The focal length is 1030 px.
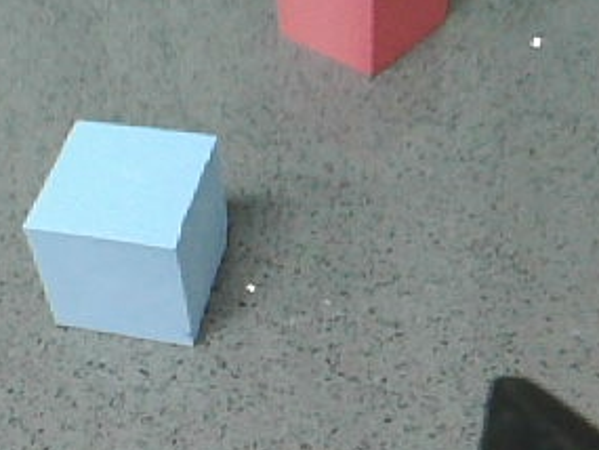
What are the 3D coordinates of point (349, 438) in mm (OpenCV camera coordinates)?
(17, 76, 379)

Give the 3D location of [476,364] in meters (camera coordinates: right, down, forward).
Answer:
(0.064, 0.051, 0.398)

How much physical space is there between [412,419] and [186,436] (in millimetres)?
82

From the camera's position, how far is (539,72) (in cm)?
51.1

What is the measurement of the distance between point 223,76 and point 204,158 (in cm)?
13.6

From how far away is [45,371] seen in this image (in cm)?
40.2

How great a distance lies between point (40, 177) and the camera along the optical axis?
0.477 m

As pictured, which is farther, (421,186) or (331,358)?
(421,186)

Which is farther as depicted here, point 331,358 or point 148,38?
point 148,38

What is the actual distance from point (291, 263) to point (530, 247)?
0.096 metres

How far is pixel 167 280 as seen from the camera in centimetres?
38.0

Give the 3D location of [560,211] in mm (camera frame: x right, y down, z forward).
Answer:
(107, -6, 449)

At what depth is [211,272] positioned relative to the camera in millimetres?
424

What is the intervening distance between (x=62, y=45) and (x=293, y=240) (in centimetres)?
19.2

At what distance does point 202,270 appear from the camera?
1.338 feet

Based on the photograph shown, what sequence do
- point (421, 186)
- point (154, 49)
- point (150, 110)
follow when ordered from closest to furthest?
point (421, 186), point (150, 110), point (154, 49)

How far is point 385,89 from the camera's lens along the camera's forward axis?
0.508 meters

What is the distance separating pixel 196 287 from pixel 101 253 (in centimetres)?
4.3

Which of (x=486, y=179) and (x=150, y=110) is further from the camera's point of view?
(x=150, y=110)

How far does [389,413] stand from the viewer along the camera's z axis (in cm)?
38.5

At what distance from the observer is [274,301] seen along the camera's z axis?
1.384ft

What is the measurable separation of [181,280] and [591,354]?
153 millimetres

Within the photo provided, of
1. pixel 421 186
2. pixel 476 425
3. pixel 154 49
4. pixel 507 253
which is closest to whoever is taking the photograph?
pixel 476 425
